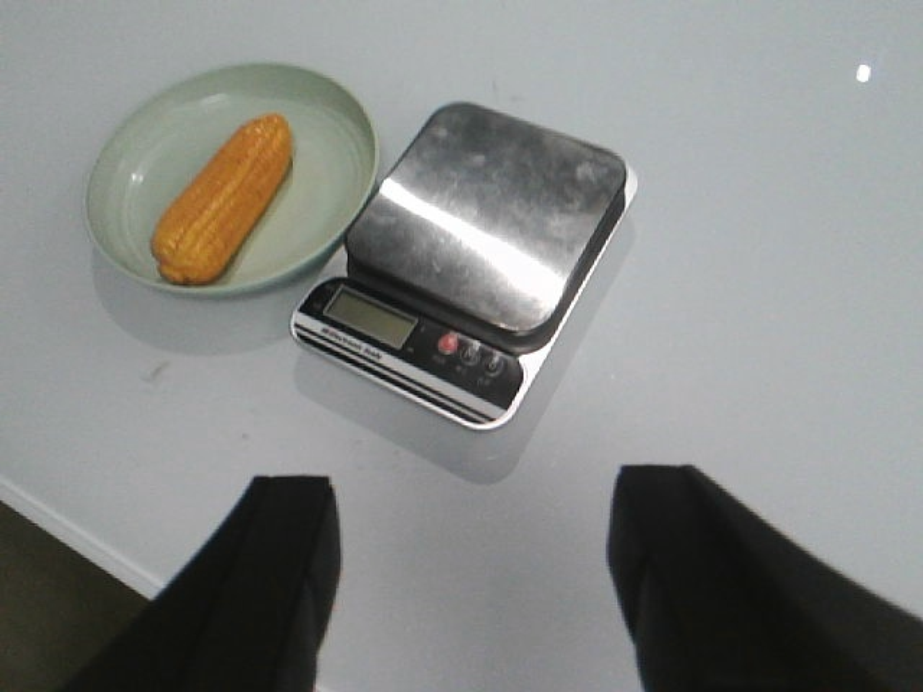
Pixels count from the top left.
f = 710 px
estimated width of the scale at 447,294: 143 mm
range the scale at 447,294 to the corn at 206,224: 157 mm
